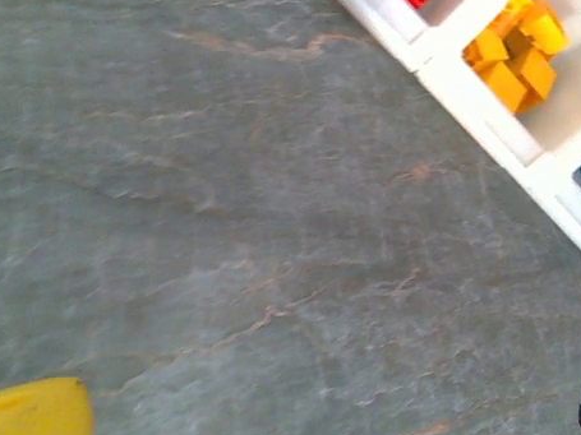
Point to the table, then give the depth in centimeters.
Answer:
(179, 227), 26.4 centimeters

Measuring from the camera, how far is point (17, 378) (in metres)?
0.216

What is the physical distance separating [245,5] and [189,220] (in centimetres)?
14.8

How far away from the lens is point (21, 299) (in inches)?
8.84

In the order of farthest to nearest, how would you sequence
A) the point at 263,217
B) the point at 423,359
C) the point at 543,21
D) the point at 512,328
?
the point at 543,21
the point at 512,328
the point at 423,359
the point at 263,217

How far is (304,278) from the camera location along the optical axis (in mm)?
287

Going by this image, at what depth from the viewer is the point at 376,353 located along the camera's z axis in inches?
11.61

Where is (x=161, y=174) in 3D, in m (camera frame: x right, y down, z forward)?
(-0.067, -0.023, 0.267)

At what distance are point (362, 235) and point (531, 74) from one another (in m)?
0.204

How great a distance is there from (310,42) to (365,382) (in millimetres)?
220

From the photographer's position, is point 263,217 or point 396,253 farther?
point 396,253

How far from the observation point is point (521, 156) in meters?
0.347

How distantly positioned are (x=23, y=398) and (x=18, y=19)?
0.759 ft

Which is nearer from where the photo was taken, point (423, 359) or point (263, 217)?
point (263, 217)

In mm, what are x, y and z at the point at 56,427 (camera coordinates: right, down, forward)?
(-40, 36, 89)

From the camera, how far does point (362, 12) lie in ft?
1.064

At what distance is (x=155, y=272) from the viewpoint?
252 millimetres

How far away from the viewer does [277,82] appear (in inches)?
12.40
